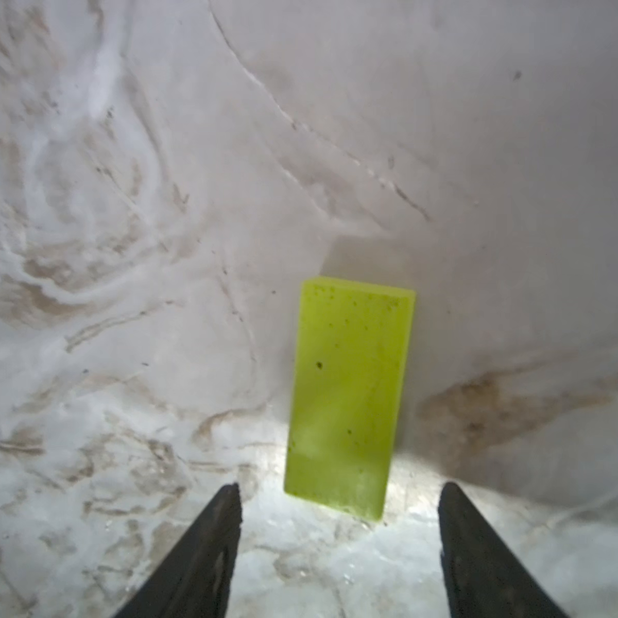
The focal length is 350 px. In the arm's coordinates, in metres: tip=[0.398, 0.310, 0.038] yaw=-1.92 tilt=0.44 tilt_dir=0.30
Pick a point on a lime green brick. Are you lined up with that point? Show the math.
Lime green brick: pixel (348, 397)
Going straight down, the gripper lands at: (342, 503)
Gap right in the image ≈ 0.001 m
Gap up in the image ≈ 0.028 m
Image right, in the arm's axes = (cos(yaw), sin(yaw)) = (cos(-1.92), sin(-1.92)) = (-0.342, -0.940)
Image up, in the arm's axes = (-sin(yaw), cos(yaw)) = (0.940, -0.342)
Move = gap right × image right + gap up × image up = 0.001 × (-0.342, -0.940) + 0.028 × (0.940, -0.342) = (0.026, -0.011) m
New position = tip + move = (0.398, 0.310) + (0.026, -0.011) = (0.424, 0.299) m
Length of the move = √(0.026² + (-0.011)²) = 0.028 m
Lined up (within 0.02 m)? 0.028 ≥ 0.02, so no
